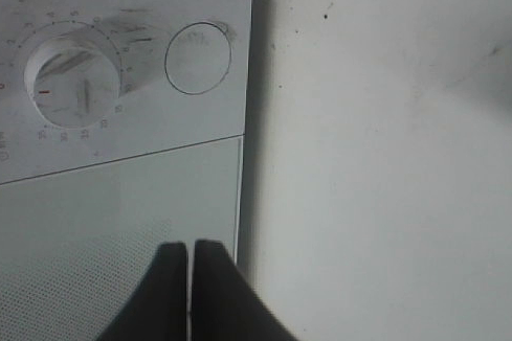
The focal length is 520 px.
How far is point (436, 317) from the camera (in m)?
0.20
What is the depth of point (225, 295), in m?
0.09
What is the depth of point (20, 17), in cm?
21.2
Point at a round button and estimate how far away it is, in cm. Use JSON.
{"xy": [199, 50], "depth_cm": 25.2}
